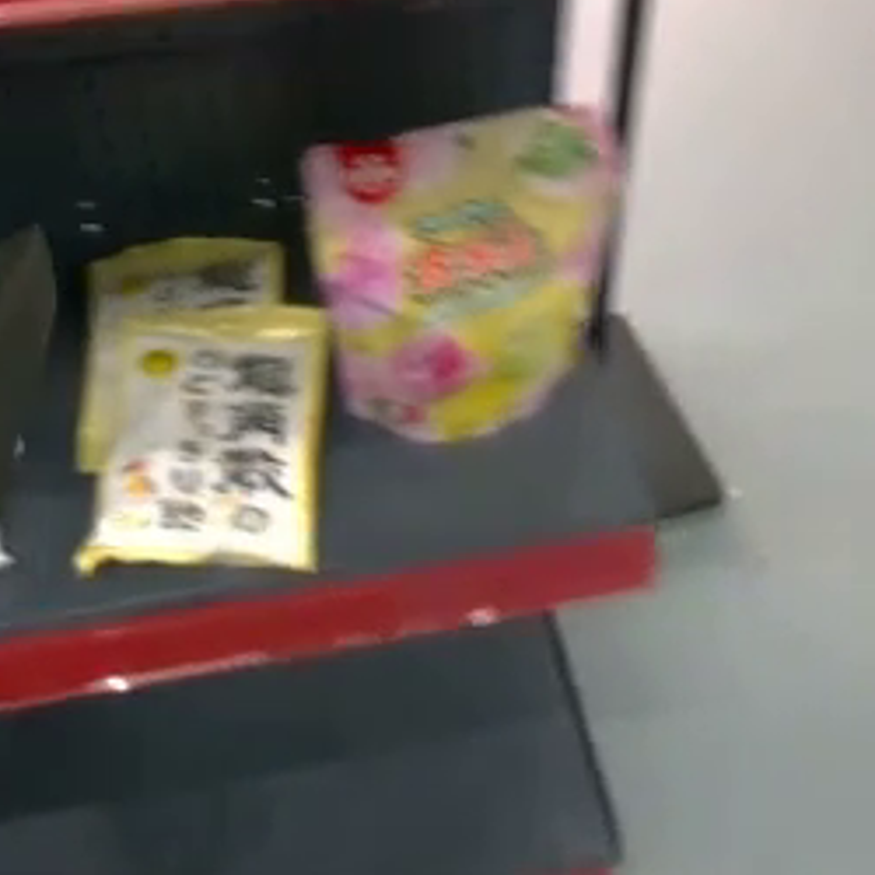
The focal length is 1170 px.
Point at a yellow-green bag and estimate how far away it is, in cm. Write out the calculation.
Position in the image: (467, 267)
Opposite edges: (327, 306), (599, 254)
Apparent span = sqrt((599 - 327)**2 + (306 - 254)**2) = 277 px
Physical span ~ 16.2 cm
Depth = focal length * physical span / apparent span = 1170 * 16.2 / 277 = 68.4 cm
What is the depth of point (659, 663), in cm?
123.6
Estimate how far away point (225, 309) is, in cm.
78.3
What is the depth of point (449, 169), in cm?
62.0
